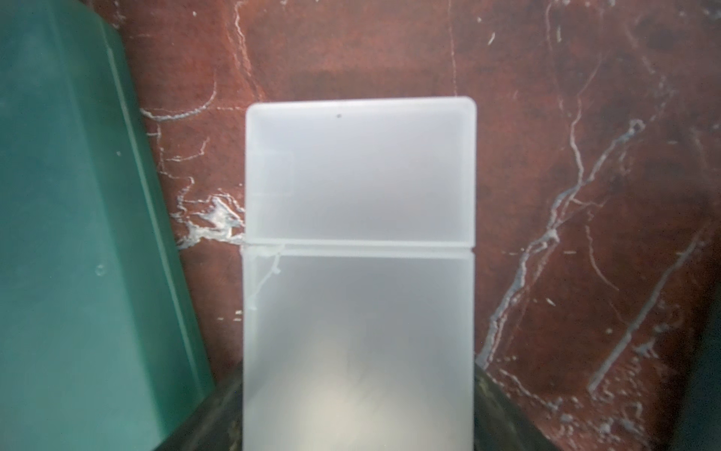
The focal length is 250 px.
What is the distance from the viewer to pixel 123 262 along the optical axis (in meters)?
0.082

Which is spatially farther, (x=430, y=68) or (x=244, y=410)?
(x=430, y=68)

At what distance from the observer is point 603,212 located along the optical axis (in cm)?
9.5

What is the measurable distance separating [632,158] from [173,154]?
0.592 ft

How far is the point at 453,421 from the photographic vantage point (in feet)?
0.227

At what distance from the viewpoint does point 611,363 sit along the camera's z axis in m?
0.094

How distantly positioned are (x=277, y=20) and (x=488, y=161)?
0.101 metres

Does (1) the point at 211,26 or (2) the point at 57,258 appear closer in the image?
(2) the point at 57,258

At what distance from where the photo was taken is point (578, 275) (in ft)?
0.313

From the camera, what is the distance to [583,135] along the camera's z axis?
0.096 metres

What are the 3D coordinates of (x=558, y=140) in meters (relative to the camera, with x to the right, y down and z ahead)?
(0.078, -0.029, 0.096)

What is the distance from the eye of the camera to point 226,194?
10.5 cm

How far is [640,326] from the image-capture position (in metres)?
0.094

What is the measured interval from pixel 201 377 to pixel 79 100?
99 millimetres

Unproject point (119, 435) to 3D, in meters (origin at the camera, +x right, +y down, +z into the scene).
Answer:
(-0.074, 0.063, 0.080)

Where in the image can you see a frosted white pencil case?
[358, 176]

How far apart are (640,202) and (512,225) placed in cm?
4.6
